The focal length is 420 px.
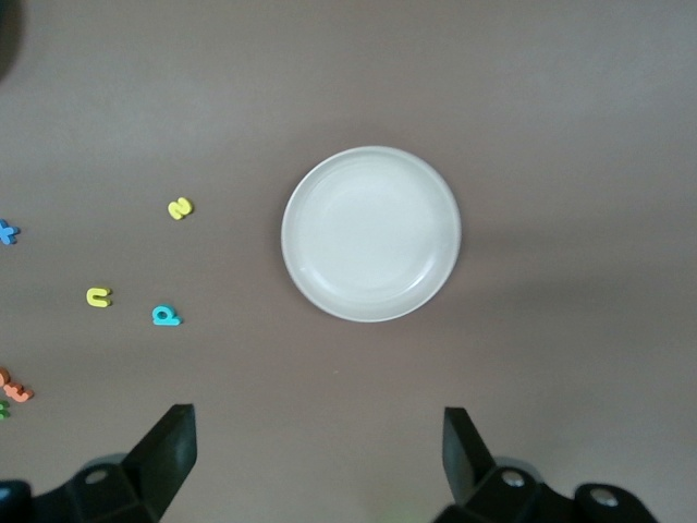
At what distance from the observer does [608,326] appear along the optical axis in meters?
0.521

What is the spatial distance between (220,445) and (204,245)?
0.272 metres

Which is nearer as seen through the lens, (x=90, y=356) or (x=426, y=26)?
(x=426, y=26)

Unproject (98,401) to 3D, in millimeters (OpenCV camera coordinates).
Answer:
(-330, 181, 545)

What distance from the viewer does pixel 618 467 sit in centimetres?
56.9

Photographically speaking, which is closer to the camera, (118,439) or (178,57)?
(178,57)

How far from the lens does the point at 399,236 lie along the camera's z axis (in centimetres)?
48.9

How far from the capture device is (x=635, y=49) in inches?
17.61

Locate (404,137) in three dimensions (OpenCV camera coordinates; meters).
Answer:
(0.059, -0.139, 0.468)

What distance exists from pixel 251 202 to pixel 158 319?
0.185m

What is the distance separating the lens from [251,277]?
506 mm

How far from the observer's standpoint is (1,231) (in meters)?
0.483

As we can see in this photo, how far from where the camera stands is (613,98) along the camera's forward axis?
459 millimetres

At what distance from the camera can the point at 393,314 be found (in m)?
0.497

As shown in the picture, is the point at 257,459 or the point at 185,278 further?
the point at 257,459

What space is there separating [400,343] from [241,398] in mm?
218

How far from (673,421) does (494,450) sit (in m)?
0.237

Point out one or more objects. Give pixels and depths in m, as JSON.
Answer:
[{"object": "beige plate", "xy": [371, 234], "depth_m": 0.488}]
